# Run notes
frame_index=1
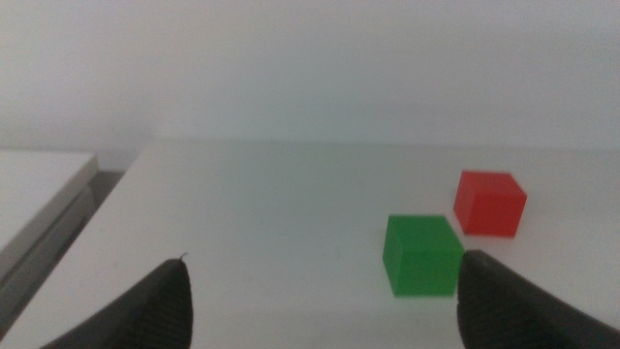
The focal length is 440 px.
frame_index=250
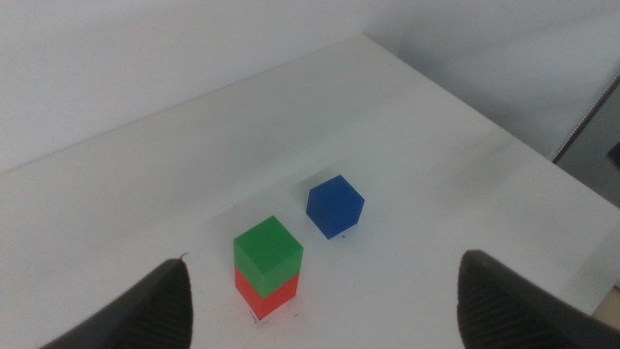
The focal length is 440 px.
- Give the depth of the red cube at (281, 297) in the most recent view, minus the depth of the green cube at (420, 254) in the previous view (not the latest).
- 13.1 cm
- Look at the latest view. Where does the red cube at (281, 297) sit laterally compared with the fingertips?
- 3.5 cm to the left
